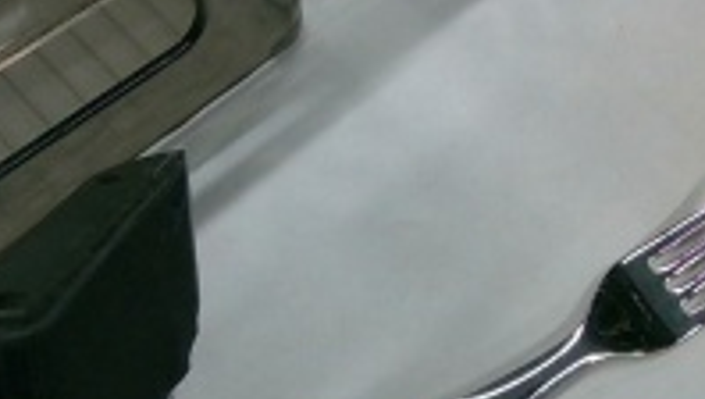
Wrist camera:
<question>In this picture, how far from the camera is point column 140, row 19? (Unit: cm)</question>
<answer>About 21.3 centimetres</answer>
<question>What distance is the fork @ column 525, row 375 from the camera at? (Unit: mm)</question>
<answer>About 180 millimetres</answer>
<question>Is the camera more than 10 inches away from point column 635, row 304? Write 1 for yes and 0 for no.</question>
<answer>0</answer>
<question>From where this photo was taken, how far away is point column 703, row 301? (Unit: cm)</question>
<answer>About 18.8 centimetres</answer>
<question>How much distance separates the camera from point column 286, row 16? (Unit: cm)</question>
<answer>About 20.1 centimetres</answer>
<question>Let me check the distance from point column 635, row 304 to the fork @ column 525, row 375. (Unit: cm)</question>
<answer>About 3.3 centimetres</answer>
